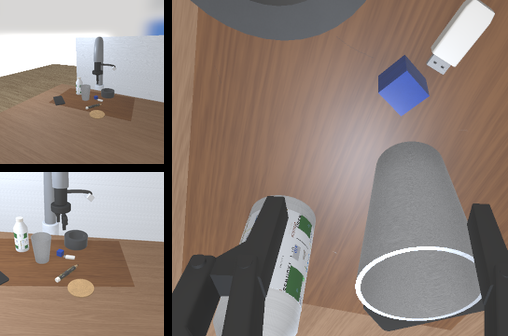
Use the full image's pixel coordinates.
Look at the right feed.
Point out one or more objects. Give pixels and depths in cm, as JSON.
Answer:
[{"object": "block", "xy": [403, 86], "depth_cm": 23.5}, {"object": "bottle", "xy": [285, 271], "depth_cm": 28.8}, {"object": "cup", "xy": [413, 223], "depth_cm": 21.5}, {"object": "plug", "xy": [459, 35], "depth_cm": 22.5}]

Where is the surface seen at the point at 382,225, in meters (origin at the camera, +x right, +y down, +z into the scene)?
(0.026, 0.035, 0.227)

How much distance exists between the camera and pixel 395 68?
24.3 cm

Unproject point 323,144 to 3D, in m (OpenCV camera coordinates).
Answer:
(-0.012, -0.019, 0.300)

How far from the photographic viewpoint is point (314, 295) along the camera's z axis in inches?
17.60

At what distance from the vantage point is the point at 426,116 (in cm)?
27.5

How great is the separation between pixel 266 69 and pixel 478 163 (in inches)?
7.10

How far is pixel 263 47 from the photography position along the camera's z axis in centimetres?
25.2

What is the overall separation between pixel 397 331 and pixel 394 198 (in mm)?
328

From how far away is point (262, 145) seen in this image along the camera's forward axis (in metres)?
0.305

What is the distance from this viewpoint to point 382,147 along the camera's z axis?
29.8 cm

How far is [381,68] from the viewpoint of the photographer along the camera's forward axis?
0.833ft

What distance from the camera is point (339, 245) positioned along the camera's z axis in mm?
382
